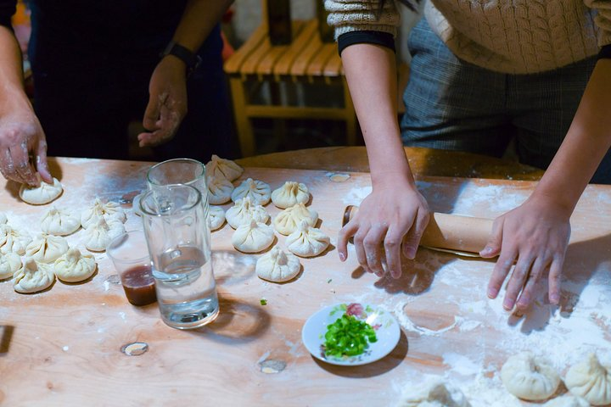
[request] Between the wristwatch at column 182, row 56 and the clear glass of water at column 181, row 255, which is further from where the shot was taken?
[reply] The more distant is the wristwatch.
[request] Not the pixel distance, the real one: how far is the wristwatch at column 182, row 56 from the clear glass of water at column 181, row 255 in m?
[reply] It's about 0.494 m.
[request] Range to the rolling pin at column 447, row 232 in m?
[reply] 1.119 m.
[request] Where along the depth axis is the white ceramic plate at column 366, row 315, counting from the camera in m?
[reply] It's roughly 1.042 m from the lens.
[request] Can you estimate how far the rolling pin at column 447, row 232 is from the raw dumpling dough at column 529, row 376 in m?
[reply] Straight line: 0.233 m.
[request] Which of the two, the raw dumpling dough at column 529, row 376 or the pleated dumpling at column 294, row 219, is further from the camera?
[reply] My answer is the pleated dumpling.
[request] Kindly provide the distance between the white ceramic plate at column 366, row 315 and the pleated dumpling at column 294, row 219. (Unit: m)
[reply] The distance is about 0.201 m.
[request] How far back from the lens is pixel column 238, row 320 in m?
[reply] I'd say 1.062 m.
